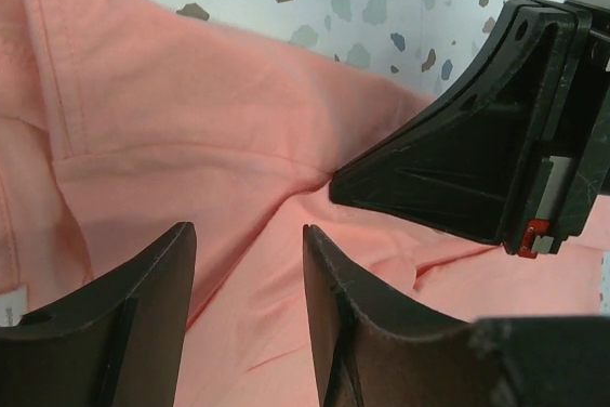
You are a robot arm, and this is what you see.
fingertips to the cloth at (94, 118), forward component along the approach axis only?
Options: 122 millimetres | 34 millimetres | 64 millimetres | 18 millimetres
34 millimetres
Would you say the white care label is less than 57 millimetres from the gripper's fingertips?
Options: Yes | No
No
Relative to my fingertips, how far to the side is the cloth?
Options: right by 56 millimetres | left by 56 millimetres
left by 56 millimetres
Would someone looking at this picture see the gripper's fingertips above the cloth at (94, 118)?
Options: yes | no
no
